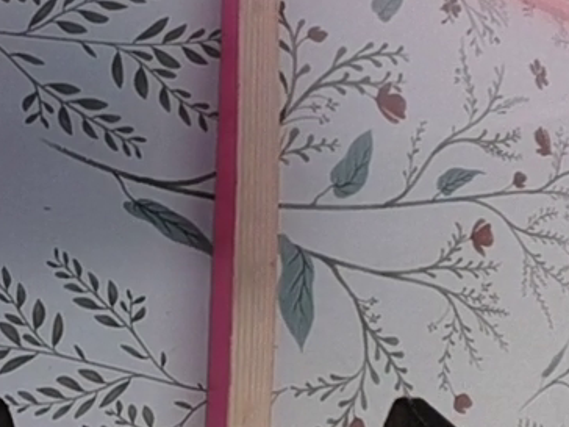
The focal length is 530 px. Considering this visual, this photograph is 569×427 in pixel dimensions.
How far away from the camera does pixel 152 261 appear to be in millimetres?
167

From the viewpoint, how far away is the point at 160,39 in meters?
0.176

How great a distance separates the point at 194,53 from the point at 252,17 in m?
0.025

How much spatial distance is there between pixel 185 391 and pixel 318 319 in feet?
0.178

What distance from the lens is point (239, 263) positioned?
159 millimetres

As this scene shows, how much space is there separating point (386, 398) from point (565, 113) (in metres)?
0.192

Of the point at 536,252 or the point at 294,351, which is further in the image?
the point at 536,252

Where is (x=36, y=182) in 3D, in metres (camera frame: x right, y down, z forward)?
(-0.077, -0.009, 0.153)

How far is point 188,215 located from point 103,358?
55 millimetres

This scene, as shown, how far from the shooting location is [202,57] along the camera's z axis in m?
0.183

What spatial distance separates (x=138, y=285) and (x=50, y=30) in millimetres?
90

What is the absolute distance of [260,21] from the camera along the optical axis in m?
0.174

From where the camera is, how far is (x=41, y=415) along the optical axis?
0.479ft

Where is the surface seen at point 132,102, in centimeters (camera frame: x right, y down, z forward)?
(-5.0, -3.7, 16.9)

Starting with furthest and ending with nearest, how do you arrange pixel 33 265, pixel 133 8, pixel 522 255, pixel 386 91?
pixel 522 255 > pixel 386 91 > pixel 133 8 > pixel 33 265

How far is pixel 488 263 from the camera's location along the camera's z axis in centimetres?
23.5

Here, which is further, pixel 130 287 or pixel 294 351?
pixel 294 351

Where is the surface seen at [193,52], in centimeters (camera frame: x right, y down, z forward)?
(-3.2, -5.7, 18.1)

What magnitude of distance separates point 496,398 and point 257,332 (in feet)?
0.461

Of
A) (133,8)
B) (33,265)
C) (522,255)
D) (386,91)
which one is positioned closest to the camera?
(33,265)

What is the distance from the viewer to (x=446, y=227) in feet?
0.737

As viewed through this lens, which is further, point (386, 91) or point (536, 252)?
point (536, 252)

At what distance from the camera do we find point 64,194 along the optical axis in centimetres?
15.7
